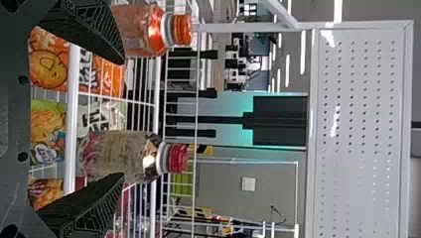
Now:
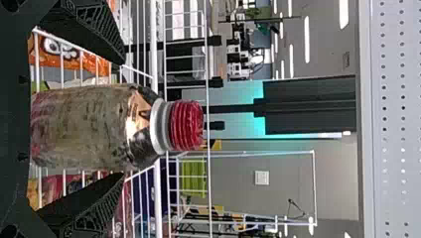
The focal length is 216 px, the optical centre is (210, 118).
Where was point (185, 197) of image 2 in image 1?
[174, 199]
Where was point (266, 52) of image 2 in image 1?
[264, 59]
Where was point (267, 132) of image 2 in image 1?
[254, 142]
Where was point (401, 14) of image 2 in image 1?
[339, 76]
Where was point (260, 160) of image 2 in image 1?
[248, 167]
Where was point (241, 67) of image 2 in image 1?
[238, 73]
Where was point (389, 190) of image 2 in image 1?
[325, 203]
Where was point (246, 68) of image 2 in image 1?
[243, 75]
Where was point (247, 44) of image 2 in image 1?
[246, 51]
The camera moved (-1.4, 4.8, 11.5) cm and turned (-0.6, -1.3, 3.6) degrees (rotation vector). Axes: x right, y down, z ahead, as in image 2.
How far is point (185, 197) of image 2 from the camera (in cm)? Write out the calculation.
Same point in image 1: (174, 199)
Lens distortion: small
With the camera's turn undone = (174, 199) rotated by (0.6, 1.3, -3.6) degrees = (184, 198)
Parallax in x = 184 − 185 = -1 px, too small to triangulate
Depth ≈ 171.1 cm
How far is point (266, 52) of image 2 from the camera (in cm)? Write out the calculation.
Same point in image 1: (264, 59)
Lens distortion: small
With the camera's turn undone = (264, 59) rotated by (0.6, 1.3, -3.6) degrees = (265, 53)
Parallax in x = 265 − 266 = -1 px, too small to triangulate
Depth ≈ 836.5 cm
